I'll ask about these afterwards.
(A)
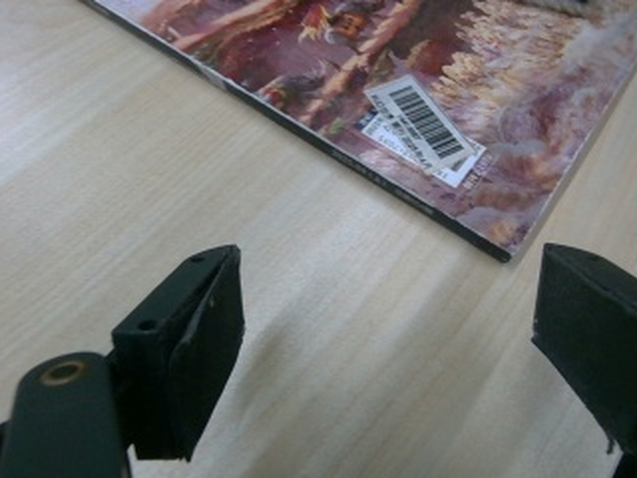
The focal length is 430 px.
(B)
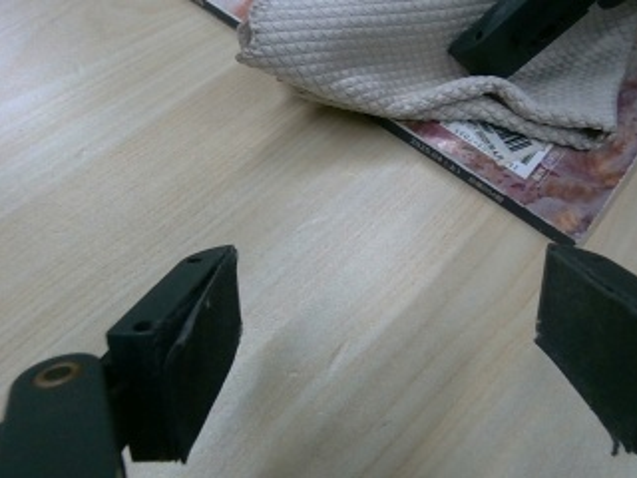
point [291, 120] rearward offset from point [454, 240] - 2.6 cm.
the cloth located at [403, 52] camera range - 14.2 cm.
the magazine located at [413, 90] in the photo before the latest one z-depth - 14.6 cm.
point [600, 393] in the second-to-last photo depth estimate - 7.1 cm.
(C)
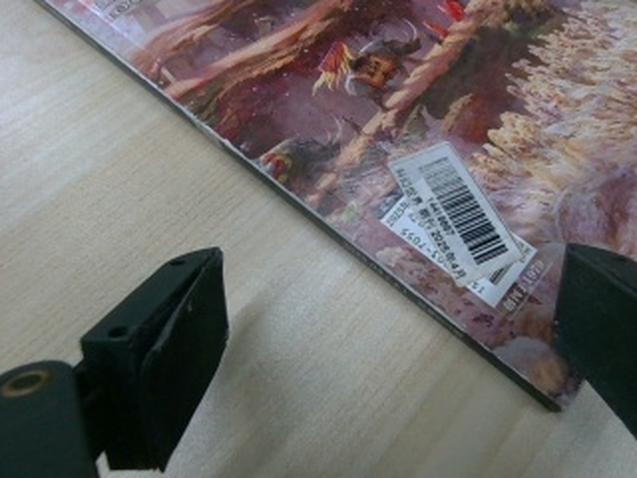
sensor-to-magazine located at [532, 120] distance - 12.4 cm.
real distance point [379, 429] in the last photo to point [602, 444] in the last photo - 5.1 cm.
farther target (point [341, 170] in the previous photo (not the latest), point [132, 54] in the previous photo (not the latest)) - Point [132, 54] in the previous photo (not the latest).
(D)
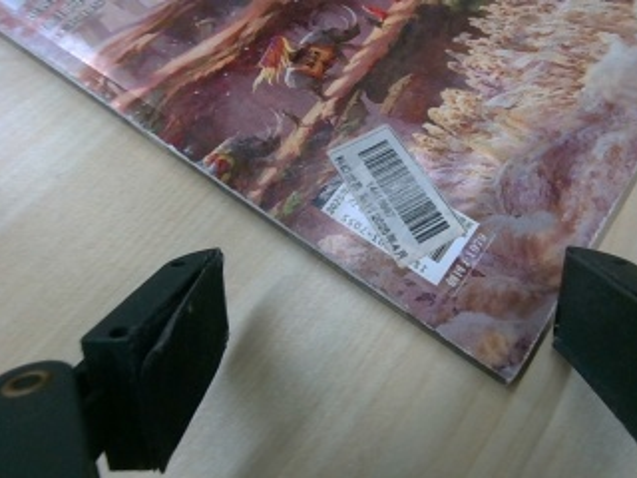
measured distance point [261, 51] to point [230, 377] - 10.1 cm.
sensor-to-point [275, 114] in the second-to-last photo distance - 13.1 cm.
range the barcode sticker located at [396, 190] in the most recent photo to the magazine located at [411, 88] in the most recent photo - 3.4 cm.
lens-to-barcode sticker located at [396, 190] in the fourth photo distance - 11.6 cm.
